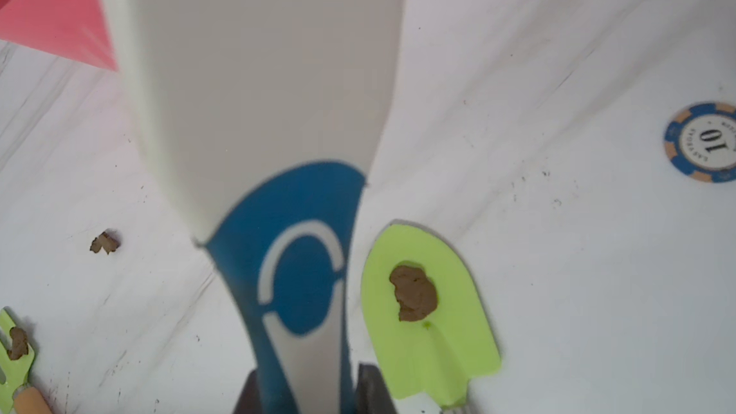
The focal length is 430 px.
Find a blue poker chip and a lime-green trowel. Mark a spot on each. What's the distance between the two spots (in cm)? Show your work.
Blue poker chip: pixel (715, 136), depth ≈ 23.0 cm
Lime-green trowel: pixel (432, 350), depth ≈ 27.3 cm
Difference across the image ≈ 18.7 cm
Depth difference = 27.3 − 23.0 = 4.3 cm
Distance = √(difference across the image² + depth difference²) = √(18.7² + 4.3²) = 19.2 cm
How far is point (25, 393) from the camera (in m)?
0.427
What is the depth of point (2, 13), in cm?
28.6
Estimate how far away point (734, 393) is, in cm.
21.0
